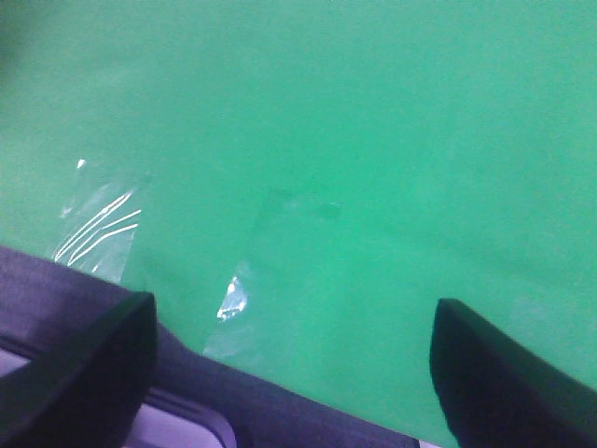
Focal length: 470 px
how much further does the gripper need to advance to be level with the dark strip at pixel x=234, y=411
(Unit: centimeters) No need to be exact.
15
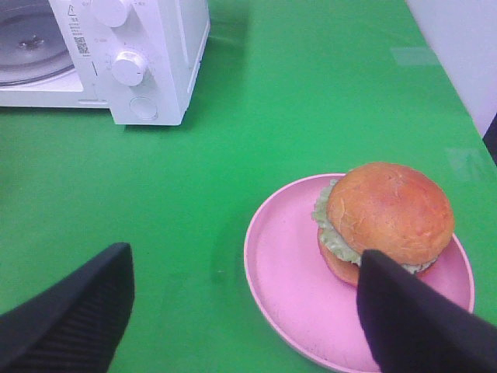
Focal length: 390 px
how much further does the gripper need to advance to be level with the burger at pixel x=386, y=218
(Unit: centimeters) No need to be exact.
19
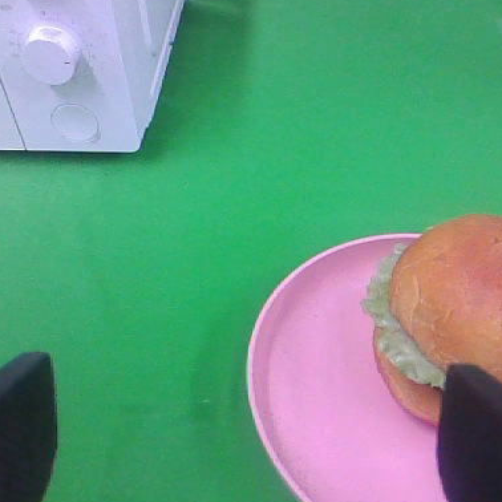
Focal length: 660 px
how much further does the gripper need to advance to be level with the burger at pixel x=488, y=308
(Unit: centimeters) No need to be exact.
19
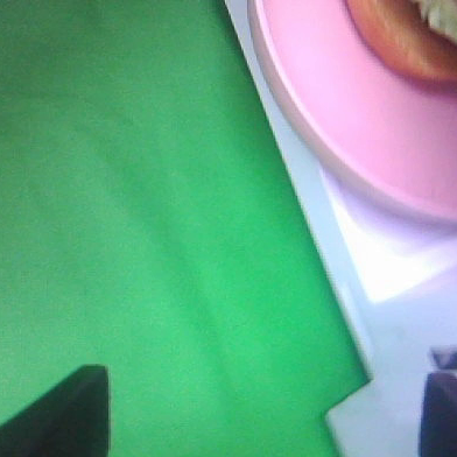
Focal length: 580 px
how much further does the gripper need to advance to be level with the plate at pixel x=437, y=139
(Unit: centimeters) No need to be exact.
20
